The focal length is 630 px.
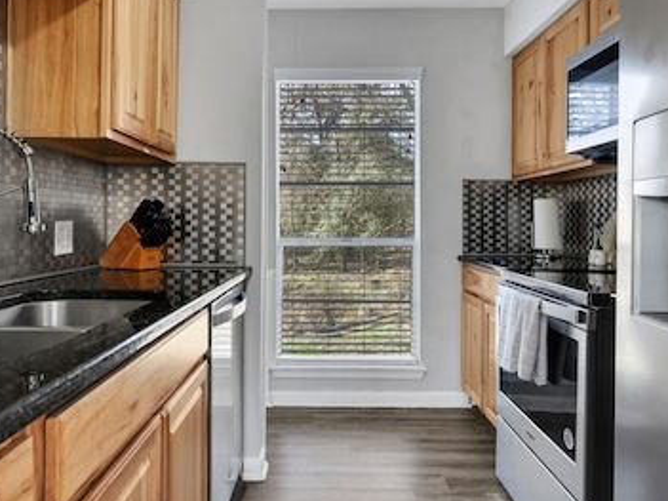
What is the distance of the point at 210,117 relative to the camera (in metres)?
2.82

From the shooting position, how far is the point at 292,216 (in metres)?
4.02

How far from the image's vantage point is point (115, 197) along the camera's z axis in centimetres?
286

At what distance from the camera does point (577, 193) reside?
363 cm

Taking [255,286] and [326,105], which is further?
[326,105]

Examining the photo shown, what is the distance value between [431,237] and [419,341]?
66cm

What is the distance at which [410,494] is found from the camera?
8.63 feet

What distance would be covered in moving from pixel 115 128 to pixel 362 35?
7.48 feet

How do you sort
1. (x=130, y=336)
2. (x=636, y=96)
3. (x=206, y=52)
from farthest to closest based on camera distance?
(x=206, y=52) → (x=636, y=96) → (x=130, y=336)

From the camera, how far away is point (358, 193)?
13.1 ft

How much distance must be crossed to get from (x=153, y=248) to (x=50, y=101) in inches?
30.4

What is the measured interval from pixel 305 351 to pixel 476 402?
110cm

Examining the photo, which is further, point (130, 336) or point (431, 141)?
point (431, 141)

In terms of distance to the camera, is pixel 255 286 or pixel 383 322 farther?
pixel 383 322

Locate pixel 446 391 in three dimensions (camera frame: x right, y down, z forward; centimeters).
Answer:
(70, 88, 396)

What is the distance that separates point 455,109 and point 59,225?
2507mm

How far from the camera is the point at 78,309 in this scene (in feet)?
5.96

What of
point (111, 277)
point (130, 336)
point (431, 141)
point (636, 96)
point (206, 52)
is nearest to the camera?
point (130, 336)

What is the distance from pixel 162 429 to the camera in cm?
140

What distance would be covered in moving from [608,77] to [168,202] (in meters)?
1.92

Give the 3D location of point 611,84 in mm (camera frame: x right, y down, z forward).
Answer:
(1056, -632, 2385)

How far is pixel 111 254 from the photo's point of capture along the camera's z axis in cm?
261

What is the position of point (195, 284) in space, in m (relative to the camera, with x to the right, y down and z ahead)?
(-0.45, 0.11, 2.02)
